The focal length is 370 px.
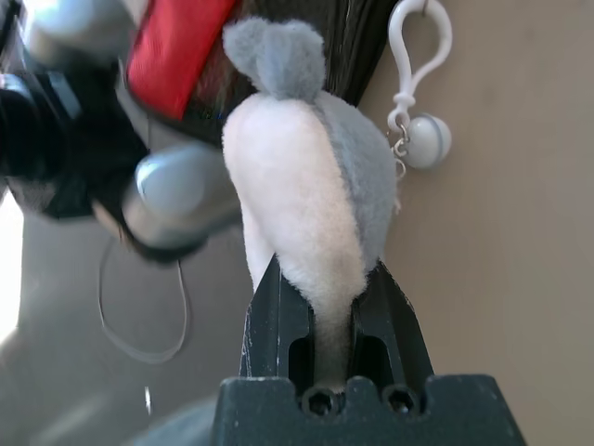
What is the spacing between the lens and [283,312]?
81 mm

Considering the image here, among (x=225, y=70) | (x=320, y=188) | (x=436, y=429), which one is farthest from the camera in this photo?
(x=225, y=70)

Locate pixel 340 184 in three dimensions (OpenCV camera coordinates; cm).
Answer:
(1.1, -0.9, 8.5)

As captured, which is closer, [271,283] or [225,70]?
[271,283]

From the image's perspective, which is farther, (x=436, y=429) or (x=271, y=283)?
(x=271, y=283)

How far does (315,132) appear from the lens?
8.5 centimetres

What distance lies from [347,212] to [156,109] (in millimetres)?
125

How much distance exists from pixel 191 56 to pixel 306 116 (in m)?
0.10

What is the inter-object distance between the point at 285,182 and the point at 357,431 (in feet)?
0.17

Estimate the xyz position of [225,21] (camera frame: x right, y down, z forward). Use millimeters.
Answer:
(-28, -85, 153)

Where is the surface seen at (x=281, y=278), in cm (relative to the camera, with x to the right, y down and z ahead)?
(-0.3, 1.4, 9.1)

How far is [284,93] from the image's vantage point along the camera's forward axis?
0.295 ft

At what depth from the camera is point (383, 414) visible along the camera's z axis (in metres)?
0.05

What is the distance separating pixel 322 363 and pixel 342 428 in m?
0.03

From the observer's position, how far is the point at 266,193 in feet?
0.29

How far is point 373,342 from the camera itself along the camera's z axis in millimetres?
78

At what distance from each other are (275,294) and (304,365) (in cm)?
1.8

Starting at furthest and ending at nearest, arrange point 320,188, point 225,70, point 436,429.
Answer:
point 225,70 → point 320,188 → point 436,429

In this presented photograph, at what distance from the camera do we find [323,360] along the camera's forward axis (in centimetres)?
8.6

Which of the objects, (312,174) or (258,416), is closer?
(258,416)

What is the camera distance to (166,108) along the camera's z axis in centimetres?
16.9

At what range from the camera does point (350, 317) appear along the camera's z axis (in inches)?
3.39
